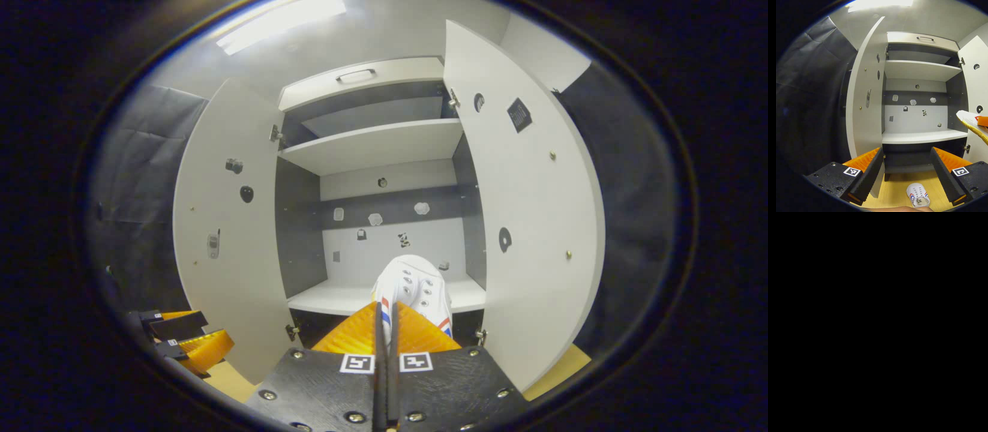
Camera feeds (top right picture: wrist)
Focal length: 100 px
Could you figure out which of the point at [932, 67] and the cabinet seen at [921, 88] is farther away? the cabinet seen at [921, 88]
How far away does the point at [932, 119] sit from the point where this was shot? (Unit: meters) roughly 0.606 m
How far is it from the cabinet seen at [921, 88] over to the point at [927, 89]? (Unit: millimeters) roughly 47 mm
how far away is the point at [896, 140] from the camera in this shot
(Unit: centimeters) roughly 38.4 cm
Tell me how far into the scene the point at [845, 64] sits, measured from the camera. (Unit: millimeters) roughly 793 mm
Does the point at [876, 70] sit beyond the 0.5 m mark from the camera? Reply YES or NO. NO
